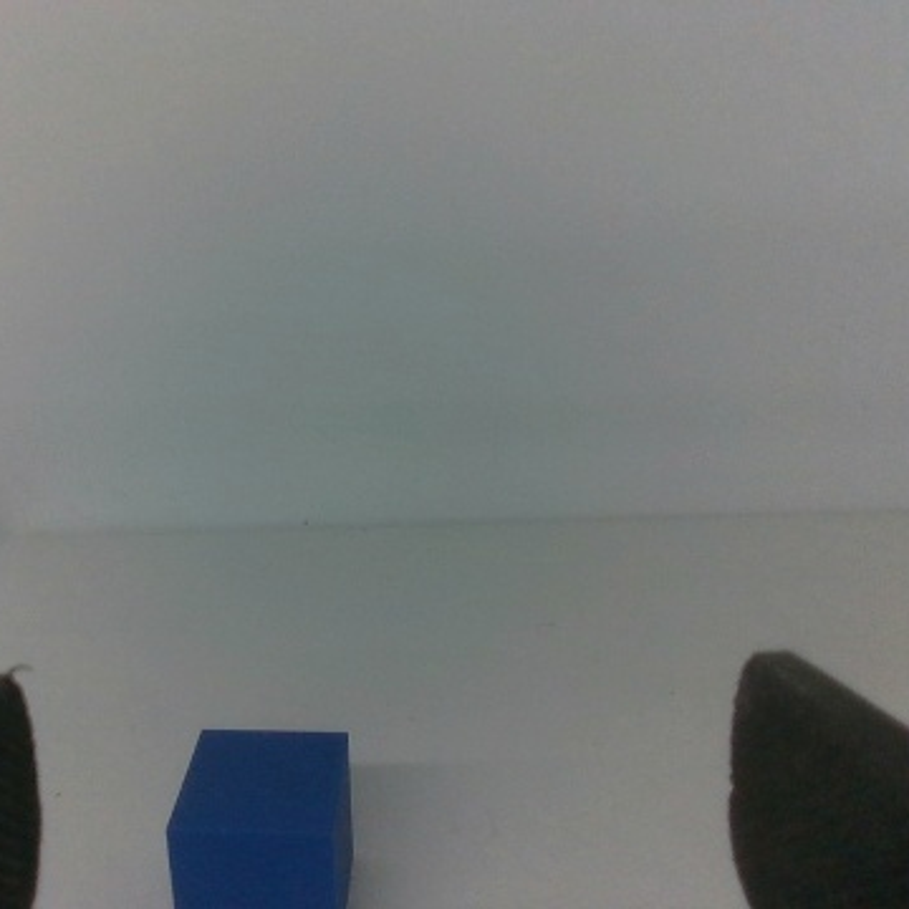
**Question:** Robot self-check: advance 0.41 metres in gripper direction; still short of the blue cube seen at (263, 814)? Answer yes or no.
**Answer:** no

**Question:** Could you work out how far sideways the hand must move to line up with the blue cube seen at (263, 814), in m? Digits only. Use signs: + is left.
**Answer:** 0.028

